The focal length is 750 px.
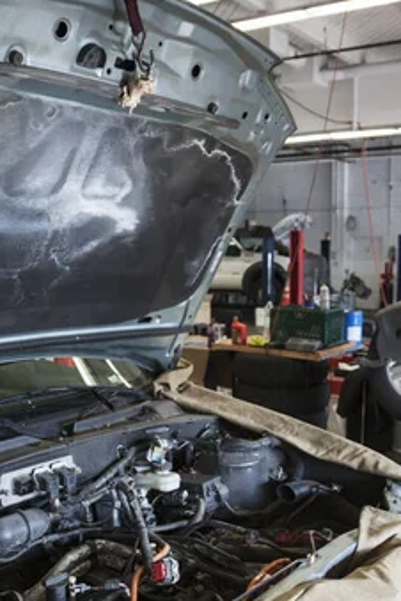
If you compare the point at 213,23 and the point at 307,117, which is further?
the point at 307,117

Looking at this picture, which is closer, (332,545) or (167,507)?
(332,545)

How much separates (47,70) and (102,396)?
115cm

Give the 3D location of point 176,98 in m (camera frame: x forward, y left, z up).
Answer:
(2.09, 0.07, 0.54)

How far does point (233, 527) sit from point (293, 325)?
3.89 metres

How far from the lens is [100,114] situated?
2.01m

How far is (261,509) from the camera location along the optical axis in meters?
2.46

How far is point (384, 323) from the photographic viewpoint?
4748 mm

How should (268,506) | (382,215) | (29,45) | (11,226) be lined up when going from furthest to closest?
(382,215) → (268,506) → (11,226) → (29,45)

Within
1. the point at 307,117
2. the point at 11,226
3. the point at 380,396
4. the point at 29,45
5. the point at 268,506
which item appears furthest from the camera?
the point at 307,117

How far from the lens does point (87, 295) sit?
246 centimetres

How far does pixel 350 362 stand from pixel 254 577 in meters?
4.98

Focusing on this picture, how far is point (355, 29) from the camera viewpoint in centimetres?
934

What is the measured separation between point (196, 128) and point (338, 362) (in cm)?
511

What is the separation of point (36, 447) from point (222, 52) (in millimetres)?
1193

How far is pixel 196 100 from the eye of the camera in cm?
215

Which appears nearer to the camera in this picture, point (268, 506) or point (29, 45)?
point (29, 45)

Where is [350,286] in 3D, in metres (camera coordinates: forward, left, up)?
(13.13, -2.58, 0.23)

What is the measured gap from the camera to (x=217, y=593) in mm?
1981

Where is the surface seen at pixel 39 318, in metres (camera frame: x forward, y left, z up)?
(2.37, 0.51, -0.06)

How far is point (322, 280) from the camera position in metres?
12.2

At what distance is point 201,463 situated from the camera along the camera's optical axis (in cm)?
242

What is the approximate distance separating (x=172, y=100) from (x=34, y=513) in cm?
115
